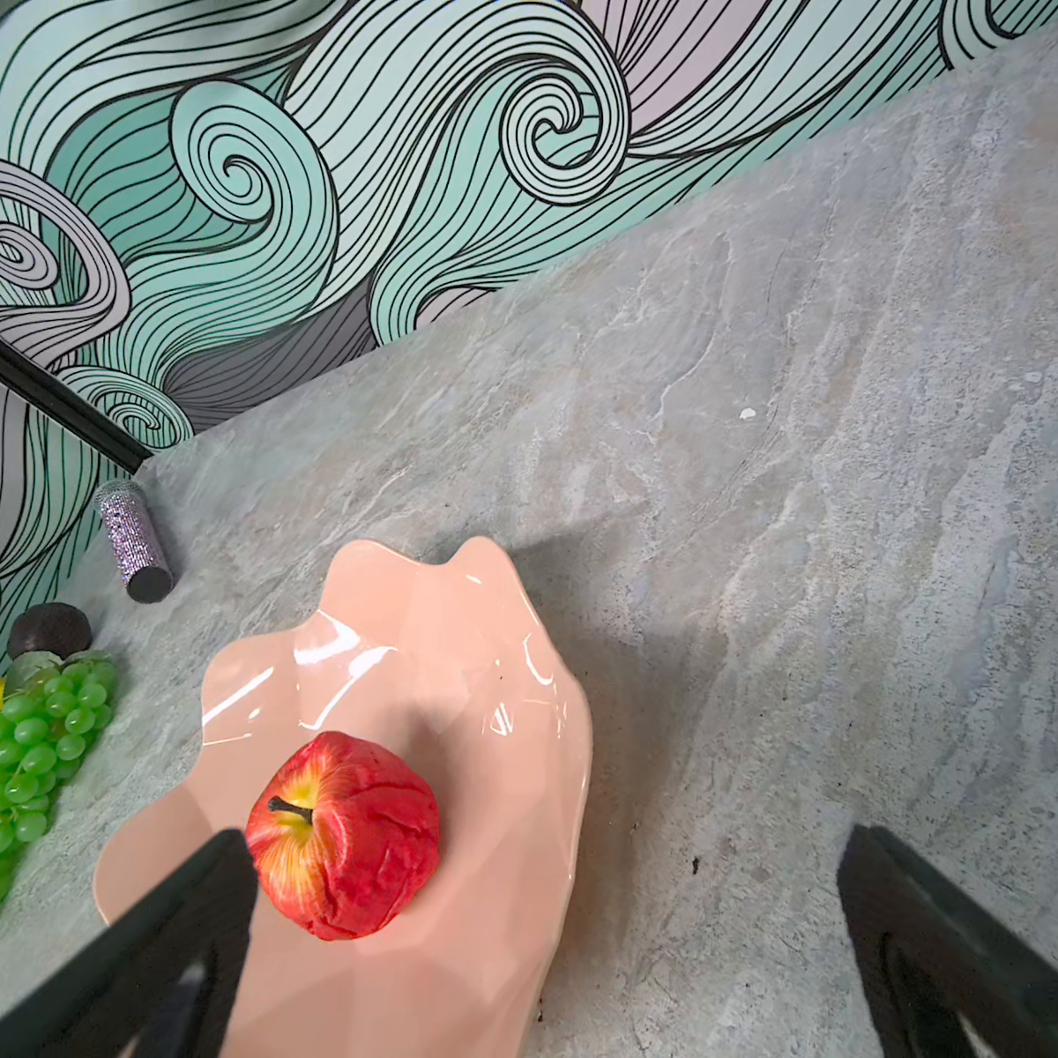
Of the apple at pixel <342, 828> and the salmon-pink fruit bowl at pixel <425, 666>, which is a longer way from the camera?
salmon-pink fruit bowl
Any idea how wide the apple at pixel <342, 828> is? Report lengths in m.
0.072
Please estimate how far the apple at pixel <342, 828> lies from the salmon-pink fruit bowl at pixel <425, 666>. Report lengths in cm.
9.7
